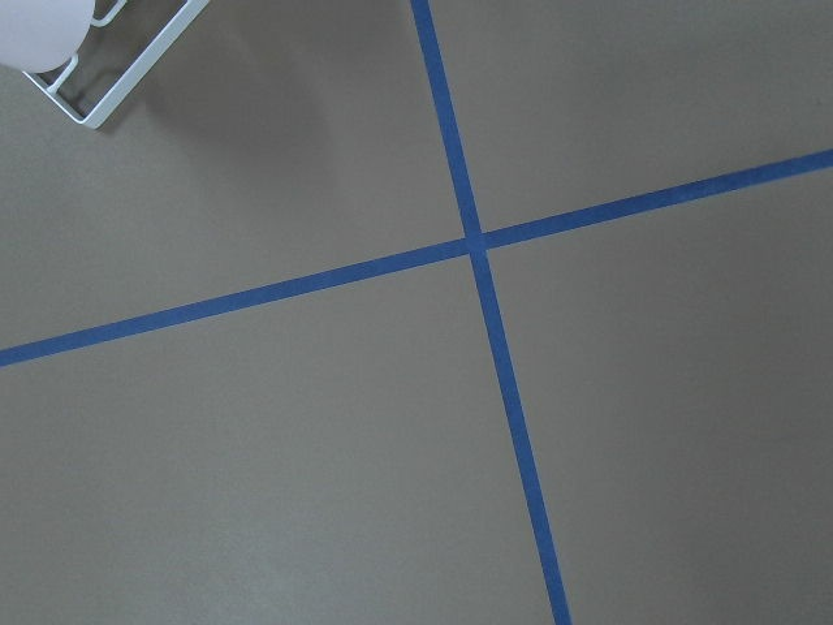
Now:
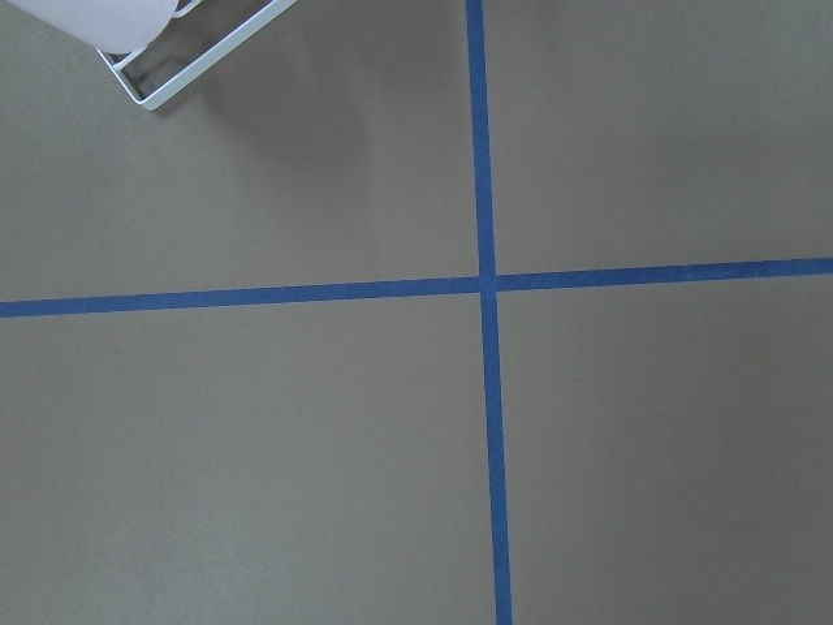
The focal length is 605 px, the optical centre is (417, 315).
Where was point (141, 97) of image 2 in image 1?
[81, 116]
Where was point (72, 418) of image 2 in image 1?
[78, 459]
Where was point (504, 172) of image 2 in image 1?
[471, 124]
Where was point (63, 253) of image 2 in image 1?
[35, 293]
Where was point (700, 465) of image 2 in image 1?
[726, 389]
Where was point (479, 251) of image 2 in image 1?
[460, 212]
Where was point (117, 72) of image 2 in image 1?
[52, 95]
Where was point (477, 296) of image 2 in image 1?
[466, 258]
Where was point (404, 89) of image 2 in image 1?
[351, 57]
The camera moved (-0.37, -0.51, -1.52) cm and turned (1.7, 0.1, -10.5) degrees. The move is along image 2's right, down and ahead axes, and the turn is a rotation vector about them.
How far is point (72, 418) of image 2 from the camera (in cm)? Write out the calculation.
In image 1: (78, 459)
Lens distortion: small
Corrected for the turn = (78, 459) rotated by (-1.7, -0.1, 10.5) degrees = (52, 413)
Parallax in x = 52 - 72 = -20 px
Pixels from centre = 52 - 417 = -365 px
Depth = (focal length * move right - pixels from centre * move ahead) / parallax = (605 * (-0.37) - (-365) * (-1.52)) / (-20) = (-223.85 - 554.8) / (-20) = -778.65 / (-20) = 38.9 cm
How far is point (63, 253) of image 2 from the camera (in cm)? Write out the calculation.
In image 1: (35, 293)
Lens distortion: small
Corrected for the turn = (35, 293) rotated by (-1.7, -0.1, 10.5) degrees = (43, 242)
Parallax in x = 43 - 63 = -20 px
Pixels from centre = 43 - 417 = -374 px
Depth = (focal length * move right - pixels from centre * move ahead) / parallax = (605 * (-0.37) - (-374) * (-1.52)) / (-20) = (-223.85 - 568.48) / (-20) = -792.33 / (-20) = 39.6 cm
